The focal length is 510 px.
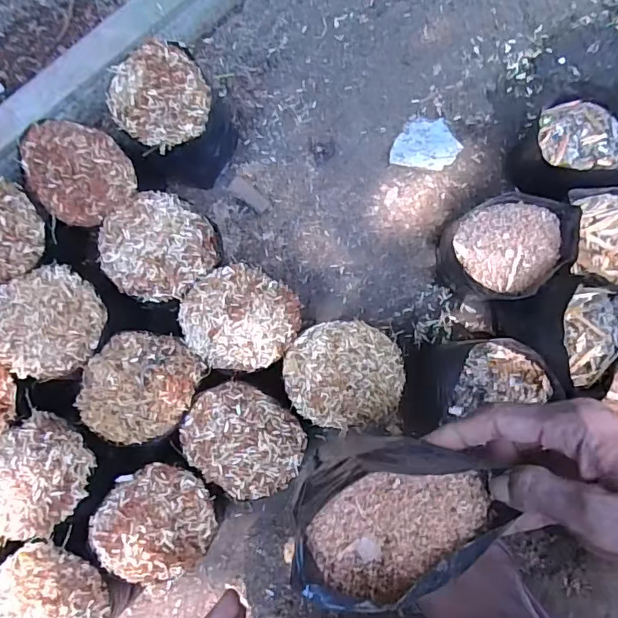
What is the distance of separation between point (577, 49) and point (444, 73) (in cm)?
15.2

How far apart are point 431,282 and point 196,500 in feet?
1.005

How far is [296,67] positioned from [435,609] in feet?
1.790

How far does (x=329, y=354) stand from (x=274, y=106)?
29.5 centimetres

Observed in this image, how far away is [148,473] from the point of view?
41.0 cm

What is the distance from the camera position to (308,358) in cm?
41.6

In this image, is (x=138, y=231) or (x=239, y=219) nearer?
(x=138, y=231)

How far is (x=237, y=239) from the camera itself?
53.4 centimetres

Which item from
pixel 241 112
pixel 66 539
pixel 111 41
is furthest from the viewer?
pixel 241 112

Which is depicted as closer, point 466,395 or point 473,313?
point 466,395

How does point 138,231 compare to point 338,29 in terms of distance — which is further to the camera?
point 338,29

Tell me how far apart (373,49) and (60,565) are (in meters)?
0.572

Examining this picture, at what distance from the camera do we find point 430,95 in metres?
0.556

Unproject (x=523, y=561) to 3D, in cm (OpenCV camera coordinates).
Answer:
(20.4, 24.0, 48.5)

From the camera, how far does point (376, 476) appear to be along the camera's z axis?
0.898 feet

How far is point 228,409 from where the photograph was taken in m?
0.417

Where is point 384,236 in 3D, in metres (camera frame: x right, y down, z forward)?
(0.079, -0.076, 0.535)

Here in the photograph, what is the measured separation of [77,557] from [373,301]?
346 mm

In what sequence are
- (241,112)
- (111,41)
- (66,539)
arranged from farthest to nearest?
(241,112)
(111,41)
(66,539)

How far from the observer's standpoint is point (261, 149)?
1.797ft

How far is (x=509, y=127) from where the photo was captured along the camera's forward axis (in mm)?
550

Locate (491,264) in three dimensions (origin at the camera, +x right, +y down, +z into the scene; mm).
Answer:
(163, -40, 455)

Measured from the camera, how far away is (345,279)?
1.745 feet
